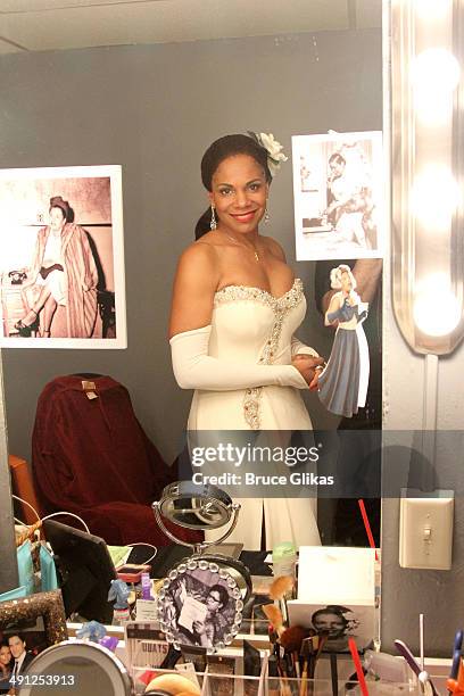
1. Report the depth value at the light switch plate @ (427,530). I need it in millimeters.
1628 mm.
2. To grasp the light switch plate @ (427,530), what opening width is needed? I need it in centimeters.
7.8 cm.
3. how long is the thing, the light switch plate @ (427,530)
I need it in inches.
4.5 in.
